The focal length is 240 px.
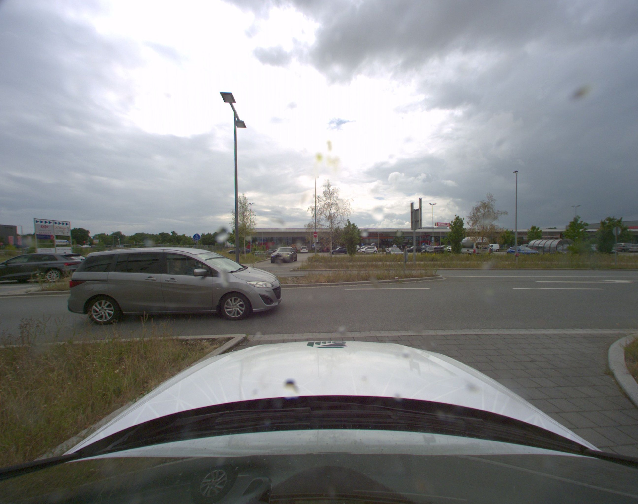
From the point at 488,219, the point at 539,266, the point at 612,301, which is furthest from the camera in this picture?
the point at 488,219

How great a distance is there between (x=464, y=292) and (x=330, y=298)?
4.48 metres

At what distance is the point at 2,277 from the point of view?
443 inches

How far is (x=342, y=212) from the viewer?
24213 millimetres

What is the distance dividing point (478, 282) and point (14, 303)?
15.6m

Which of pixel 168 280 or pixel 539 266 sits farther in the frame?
pixel 539 266

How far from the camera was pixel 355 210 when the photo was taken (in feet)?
81.6

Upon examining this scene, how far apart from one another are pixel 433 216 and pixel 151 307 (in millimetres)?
53815

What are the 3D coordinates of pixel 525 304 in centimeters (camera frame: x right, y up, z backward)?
(529, -139, -623)

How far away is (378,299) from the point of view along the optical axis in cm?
683

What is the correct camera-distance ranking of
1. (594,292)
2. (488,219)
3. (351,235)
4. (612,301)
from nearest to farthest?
1. (612,301)
2. (594,292)
3. (488,219)
4. (351,235)

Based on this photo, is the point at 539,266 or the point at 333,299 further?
the point at 539,266

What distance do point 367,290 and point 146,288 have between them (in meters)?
6.14

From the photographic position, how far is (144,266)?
5.18m

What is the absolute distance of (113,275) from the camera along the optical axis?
5098mm

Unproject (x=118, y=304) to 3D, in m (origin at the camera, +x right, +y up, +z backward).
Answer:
(-4.39, -1.13, -5.11)

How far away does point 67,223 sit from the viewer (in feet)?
53.1

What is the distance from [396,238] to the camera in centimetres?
6622

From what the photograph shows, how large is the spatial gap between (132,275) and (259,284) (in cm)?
266

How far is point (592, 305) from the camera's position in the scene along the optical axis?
618 cm

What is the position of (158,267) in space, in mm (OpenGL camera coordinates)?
(-3809, -384, -5515)

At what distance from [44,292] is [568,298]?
16.7m

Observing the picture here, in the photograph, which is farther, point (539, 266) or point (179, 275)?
point (539, 266)
